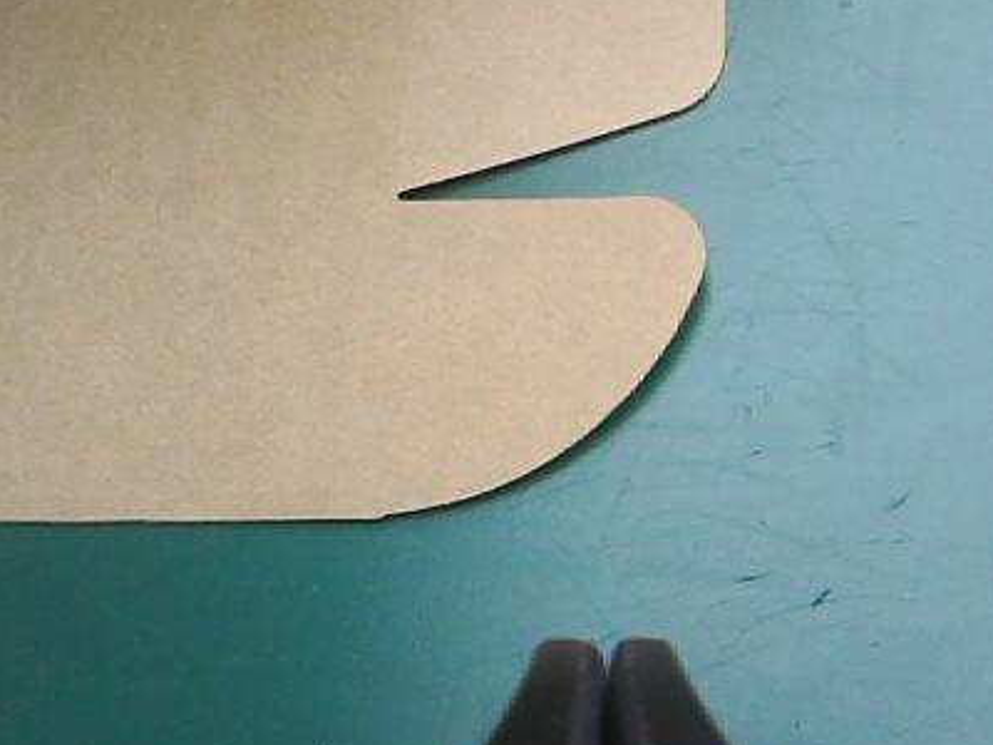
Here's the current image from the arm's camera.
Suppose the image were accidentally flipped left-to-right. On which side of centre would the flat lid located at <172, 192> then be, right or left? Return JSON.
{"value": "right"}
If a conveyor moved the flat lid located at <172, 192> sideways until it reached the gripper, would it carry the flat lid located at <172, 192> right or left in the camera image? Return JSON.
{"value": "right"}
